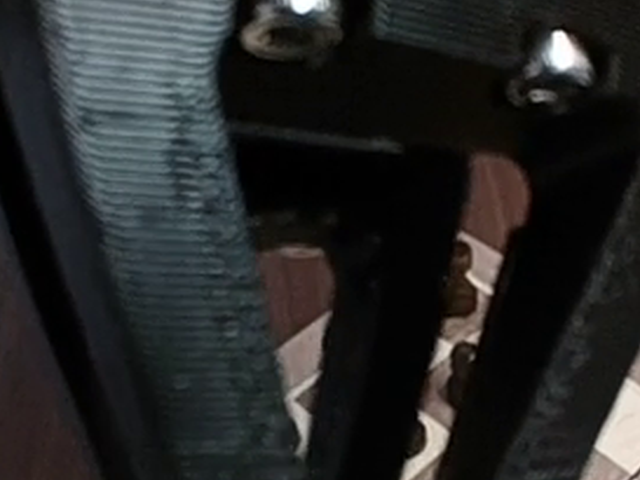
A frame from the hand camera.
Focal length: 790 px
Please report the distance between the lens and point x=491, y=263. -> Around 13.4 in
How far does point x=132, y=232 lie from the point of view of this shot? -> Around 1.8 in
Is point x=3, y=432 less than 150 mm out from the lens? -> Nope
